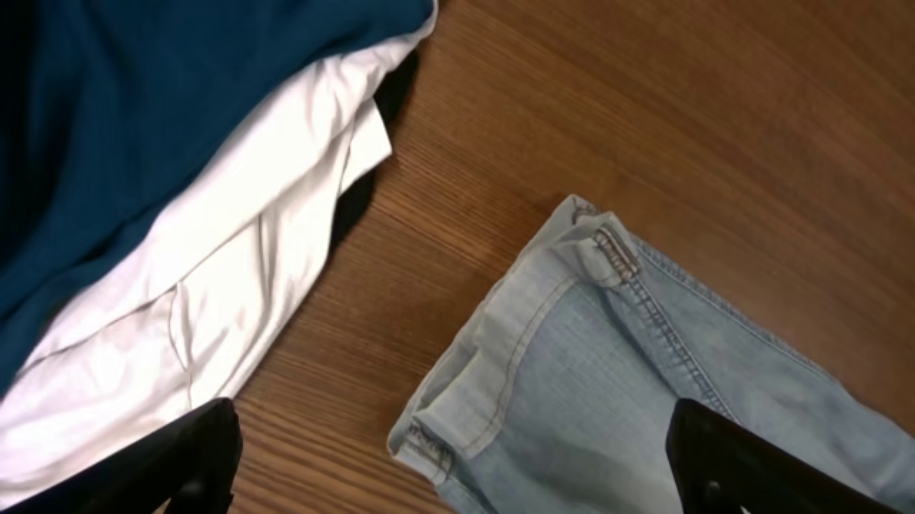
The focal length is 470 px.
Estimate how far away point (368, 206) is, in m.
0.259
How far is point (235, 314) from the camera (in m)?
0.220
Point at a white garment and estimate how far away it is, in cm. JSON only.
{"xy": [153, 344], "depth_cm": 20.7}
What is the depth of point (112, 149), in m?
0.206
